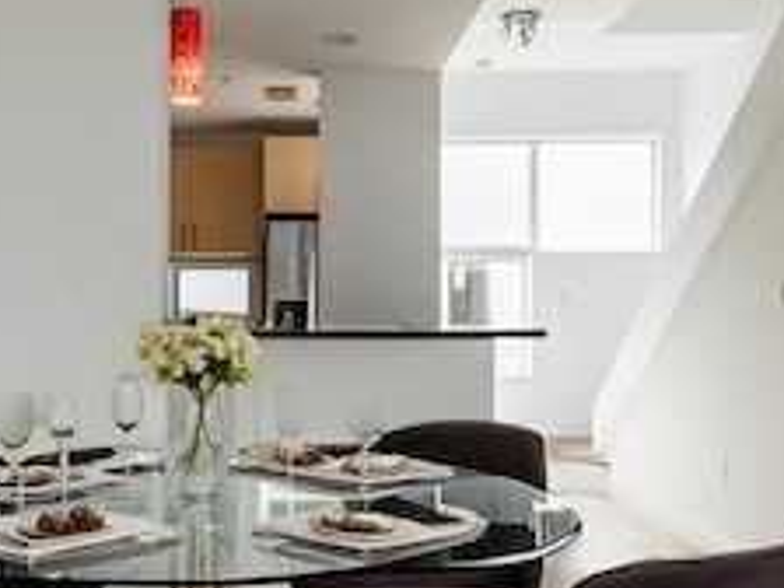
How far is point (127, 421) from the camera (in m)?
2.275
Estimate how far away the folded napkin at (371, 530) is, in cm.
174.1
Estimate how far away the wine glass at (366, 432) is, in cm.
246.7
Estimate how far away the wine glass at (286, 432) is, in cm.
242.4
